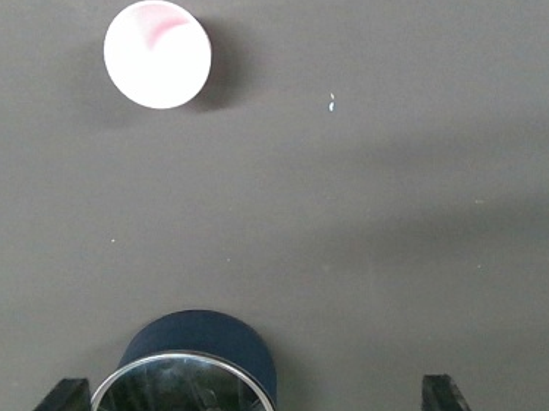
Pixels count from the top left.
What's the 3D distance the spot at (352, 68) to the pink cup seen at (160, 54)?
16.1 centimeters

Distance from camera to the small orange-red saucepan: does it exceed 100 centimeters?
I'd need a view that shows the small orange-red saucepan, and this one doesn't.

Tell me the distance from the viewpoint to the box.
I don't see the box anywhere in the frame.

